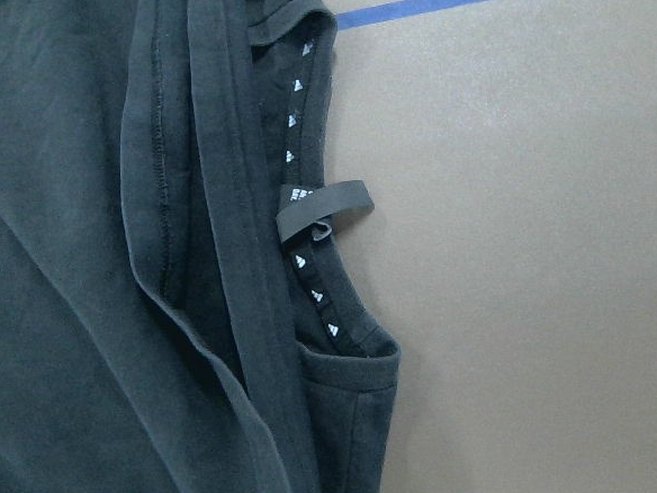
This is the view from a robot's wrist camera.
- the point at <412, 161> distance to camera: 0.271m
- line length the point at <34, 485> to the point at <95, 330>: 0.098m
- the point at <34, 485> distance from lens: 0.267m
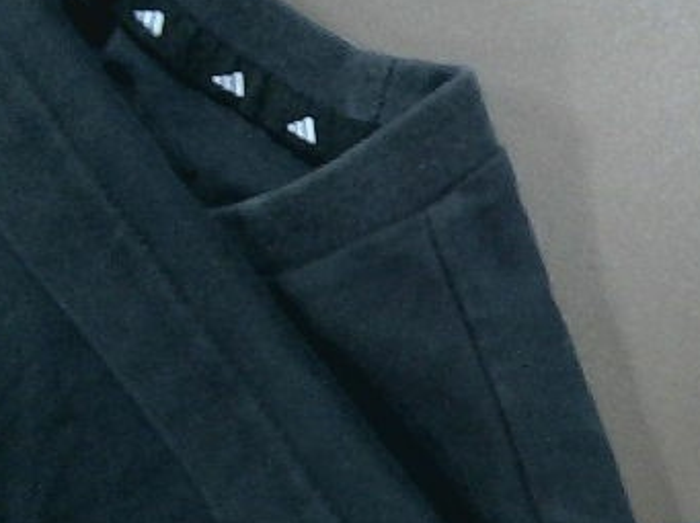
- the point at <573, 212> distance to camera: 0.171m
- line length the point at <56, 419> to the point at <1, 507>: 0.019m
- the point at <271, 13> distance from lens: 0.184m
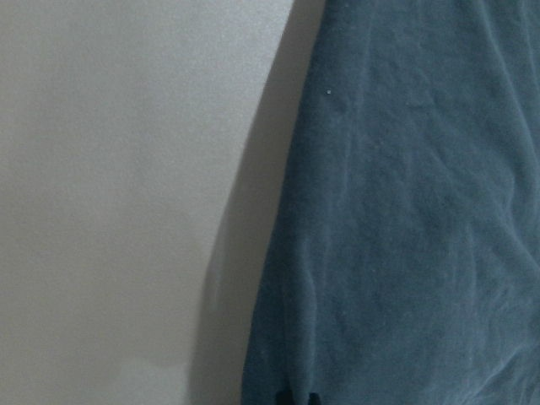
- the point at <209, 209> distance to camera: 0.144m
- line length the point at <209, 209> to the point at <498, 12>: 0.198m
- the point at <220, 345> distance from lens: 0.153m
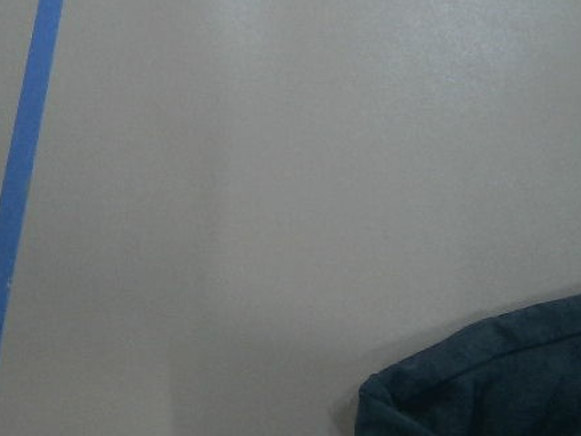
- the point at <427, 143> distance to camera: 0.268m
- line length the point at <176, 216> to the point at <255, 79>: 0.069m
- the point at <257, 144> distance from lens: 0.258m
